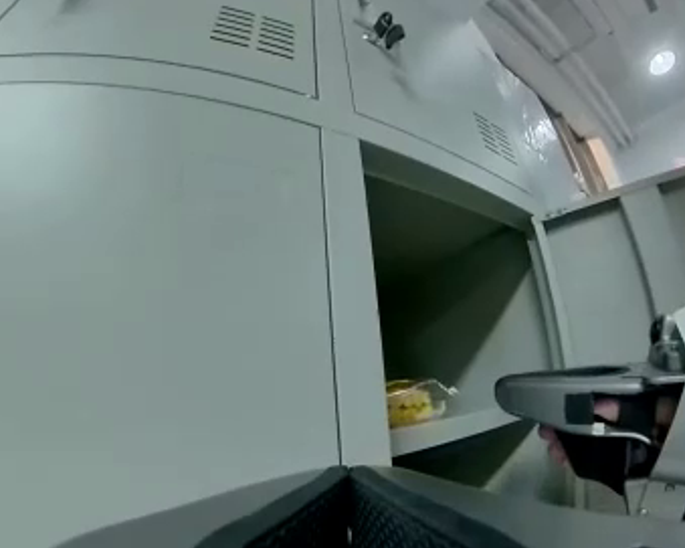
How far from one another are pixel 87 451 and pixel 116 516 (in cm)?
2.9

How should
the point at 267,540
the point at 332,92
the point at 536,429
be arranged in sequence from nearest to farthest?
the point at 267,540 → the point at 332,92 → the point at 536,429

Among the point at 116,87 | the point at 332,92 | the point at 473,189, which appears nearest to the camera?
the point at 116,87

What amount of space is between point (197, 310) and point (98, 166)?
0.090 m

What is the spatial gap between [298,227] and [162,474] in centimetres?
13.6

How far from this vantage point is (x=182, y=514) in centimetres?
6.2

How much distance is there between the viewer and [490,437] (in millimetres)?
379

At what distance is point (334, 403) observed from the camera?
141 mm

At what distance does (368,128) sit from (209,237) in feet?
0.501

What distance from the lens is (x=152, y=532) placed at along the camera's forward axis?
5.2 centimetres

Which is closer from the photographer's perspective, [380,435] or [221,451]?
[221,451]

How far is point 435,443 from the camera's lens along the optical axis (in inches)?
8.70

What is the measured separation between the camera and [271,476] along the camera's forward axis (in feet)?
0.377

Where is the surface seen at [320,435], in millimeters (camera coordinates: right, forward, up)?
(-11, 132, -77)

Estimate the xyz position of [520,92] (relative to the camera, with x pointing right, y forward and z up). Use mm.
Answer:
(462, 699, 495)

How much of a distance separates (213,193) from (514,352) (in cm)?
40.3

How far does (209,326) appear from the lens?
12.8cm

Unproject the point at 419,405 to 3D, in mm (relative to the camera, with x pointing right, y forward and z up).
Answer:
(66, 240, -111)

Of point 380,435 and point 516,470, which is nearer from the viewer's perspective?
point 380,435

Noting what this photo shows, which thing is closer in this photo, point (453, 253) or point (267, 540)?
point (267, 540)

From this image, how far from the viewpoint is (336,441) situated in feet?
0.441

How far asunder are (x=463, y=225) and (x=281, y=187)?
10.91 inches

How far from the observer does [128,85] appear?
14.8cm
